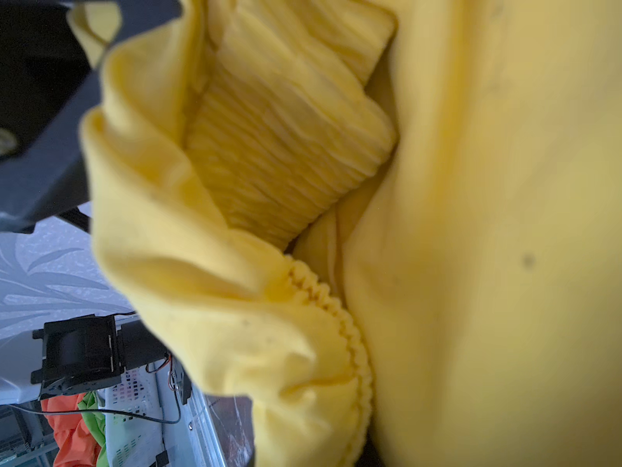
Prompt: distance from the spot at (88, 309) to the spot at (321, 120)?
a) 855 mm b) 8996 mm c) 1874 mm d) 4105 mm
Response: a

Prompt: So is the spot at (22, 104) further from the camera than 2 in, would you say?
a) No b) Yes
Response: b

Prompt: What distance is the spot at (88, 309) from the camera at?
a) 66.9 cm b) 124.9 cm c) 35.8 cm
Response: a

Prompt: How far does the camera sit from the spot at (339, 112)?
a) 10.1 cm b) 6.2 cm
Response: b

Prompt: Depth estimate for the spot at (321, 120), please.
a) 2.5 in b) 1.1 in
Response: a

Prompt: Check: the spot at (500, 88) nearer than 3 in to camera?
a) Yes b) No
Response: a

